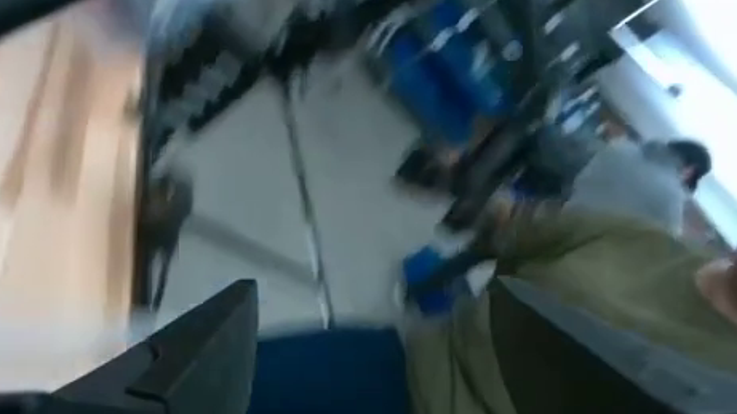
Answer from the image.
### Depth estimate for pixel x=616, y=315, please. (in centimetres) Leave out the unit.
63.0

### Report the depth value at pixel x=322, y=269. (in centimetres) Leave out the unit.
249.1

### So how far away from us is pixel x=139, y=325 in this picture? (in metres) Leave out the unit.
0.401

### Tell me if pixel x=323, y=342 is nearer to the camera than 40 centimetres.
No.

